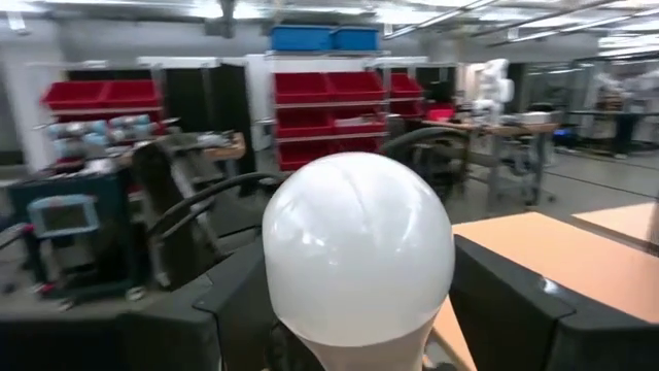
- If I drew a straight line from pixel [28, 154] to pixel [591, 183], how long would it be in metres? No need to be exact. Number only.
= 7.1
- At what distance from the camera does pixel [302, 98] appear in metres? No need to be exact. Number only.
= 3.3
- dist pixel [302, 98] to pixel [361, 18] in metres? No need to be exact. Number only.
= 2.3
